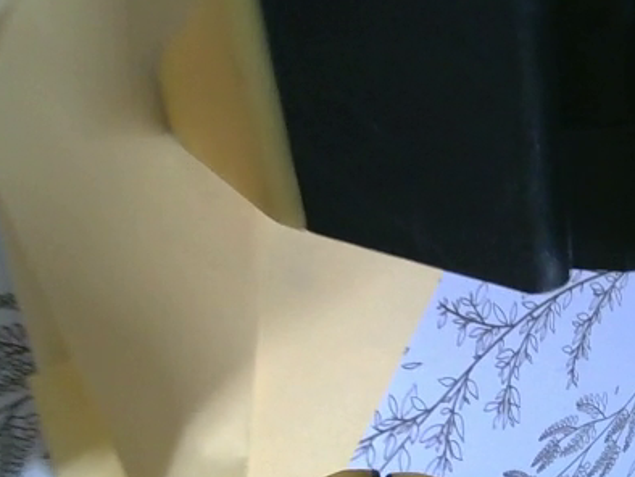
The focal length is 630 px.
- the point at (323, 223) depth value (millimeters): 85
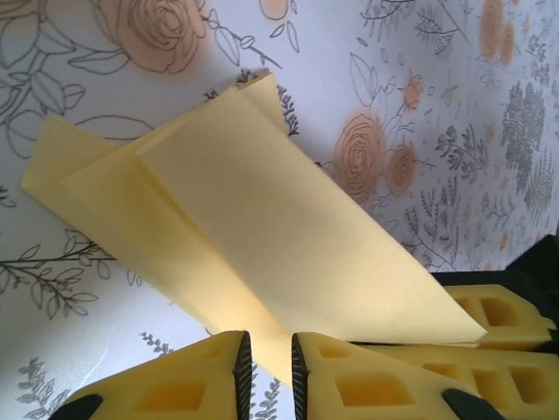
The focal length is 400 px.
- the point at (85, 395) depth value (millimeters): 63
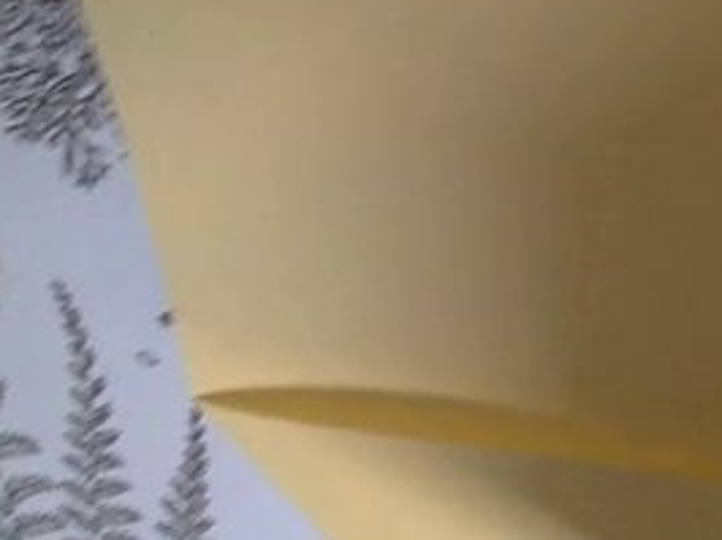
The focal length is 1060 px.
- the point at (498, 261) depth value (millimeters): 119
